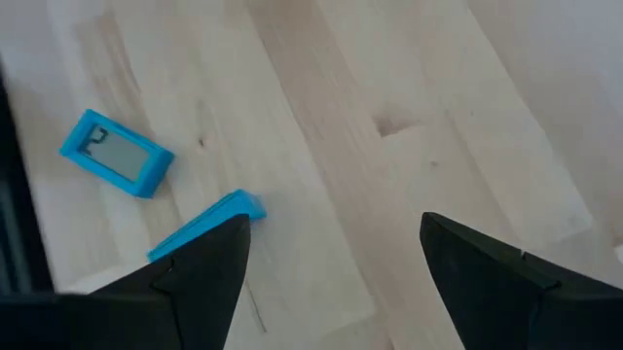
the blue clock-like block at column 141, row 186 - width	34 mm.
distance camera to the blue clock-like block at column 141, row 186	196 mm.
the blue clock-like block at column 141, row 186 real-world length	65 mm.
